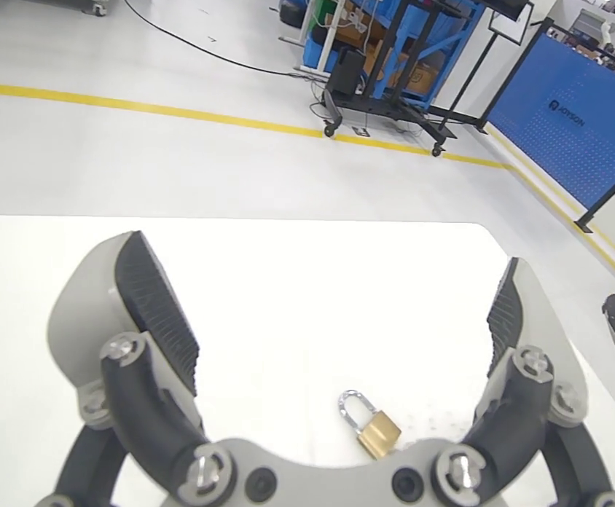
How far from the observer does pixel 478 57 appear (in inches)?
105.37

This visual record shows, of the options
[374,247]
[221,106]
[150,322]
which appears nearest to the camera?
[150,322]

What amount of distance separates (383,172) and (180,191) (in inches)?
49.38

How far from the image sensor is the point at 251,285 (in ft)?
1.52

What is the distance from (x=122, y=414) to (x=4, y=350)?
1.165 feet

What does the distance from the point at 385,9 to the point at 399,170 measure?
142.0 cm

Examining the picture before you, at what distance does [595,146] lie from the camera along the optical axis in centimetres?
253.2

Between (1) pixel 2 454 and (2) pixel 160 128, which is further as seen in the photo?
(2) pixel 160 128

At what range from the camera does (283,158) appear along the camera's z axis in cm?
192.9

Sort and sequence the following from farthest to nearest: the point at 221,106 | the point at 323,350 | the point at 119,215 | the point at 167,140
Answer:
the point at 221,106
the point at 167,140
the point at 119,215
the point at 323,350

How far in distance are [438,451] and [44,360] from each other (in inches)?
15.29

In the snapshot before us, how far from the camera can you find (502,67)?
2952 millimetres

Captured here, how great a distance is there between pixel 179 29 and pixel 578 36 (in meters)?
3.25

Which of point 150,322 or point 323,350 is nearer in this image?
point 150,322

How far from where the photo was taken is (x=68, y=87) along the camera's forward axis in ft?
5.79

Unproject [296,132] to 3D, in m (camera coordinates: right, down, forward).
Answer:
(-0.071, -0.764, 2.191)

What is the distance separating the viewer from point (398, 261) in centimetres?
58.2

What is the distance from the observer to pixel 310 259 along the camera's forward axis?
0.52m

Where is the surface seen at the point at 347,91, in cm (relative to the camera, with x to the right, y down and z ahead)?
(27.2, -112.0, 235.7)

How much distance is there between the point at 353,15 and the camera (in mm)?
2764

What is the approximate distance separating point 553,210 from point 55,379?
3357 millimetres

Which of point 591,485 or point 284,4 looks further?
point 284,4

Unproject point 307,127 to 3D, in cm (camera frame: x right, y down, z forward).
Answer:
(0.3, -83.9, 230.1)
